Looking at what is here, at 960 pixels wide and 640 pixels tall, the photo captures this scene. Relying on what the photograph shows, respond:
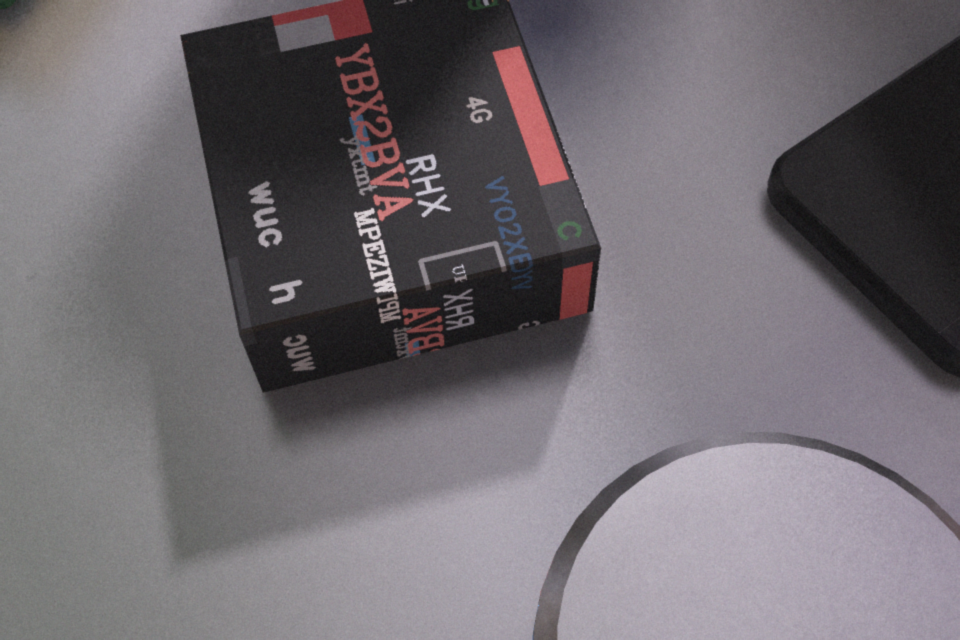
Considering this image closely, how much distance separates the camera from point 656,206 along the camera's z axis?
0.293 m

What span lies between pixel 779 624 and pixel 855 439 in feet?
0.219

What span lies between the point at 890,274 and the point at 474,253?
9.5cm

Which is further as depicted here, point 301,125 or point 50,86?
point 50,86

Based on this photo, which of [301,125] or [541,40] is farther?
[541,40]

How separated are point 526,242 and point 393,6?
72 mm

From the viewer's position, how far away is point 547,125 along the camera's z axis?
0.270 m

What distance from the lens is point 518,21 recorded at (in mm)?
322

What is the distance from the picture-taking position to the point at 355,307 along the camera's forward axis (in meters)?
0.249

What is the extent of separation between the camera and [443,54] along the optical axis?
28.0cm

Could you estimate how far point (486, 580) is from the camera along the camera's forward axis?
25.0 cm

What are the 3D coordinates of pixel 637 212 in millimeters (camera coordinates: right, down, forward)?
(38, -26, 293)

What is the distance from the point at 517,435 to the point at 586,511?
0.146 ft

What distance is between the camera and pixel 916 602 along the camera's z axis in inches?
8.31

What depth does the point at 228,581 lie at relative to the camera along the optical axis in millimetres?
251

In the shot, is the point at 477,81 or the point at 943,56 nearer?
the point at 477,81

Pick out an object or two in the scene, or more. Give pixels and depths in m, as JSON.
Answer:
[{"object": "box", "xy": [385, 183], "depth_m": 0.263}]

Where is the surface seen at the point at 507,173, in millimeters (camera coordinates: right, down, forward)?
(6, -32, 264)
